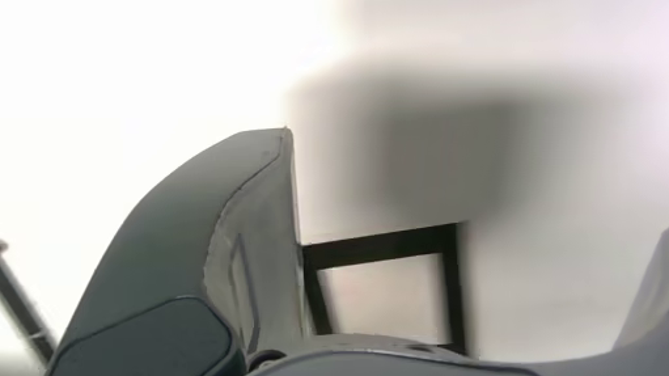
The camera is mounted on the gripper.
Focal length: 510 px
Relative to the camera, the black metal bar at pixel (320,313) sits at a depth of 30.8 cm.
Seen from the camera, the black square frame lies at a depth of 27.6 cm.
